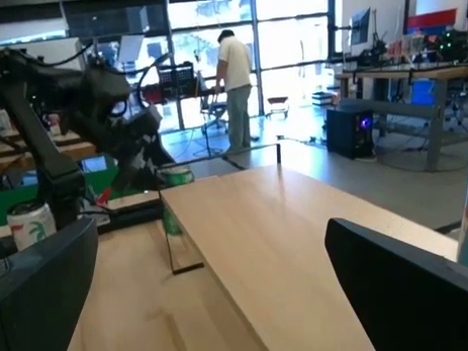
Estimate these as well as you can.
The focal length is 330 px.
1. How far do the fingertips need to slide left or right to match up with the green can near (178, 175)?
Roughly 1.2 in to the left.
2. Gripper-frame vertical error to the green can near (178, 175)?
It's 5.1 in down in the gripper's frame.
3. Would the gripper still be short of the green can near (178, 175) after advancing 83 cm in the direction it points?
no
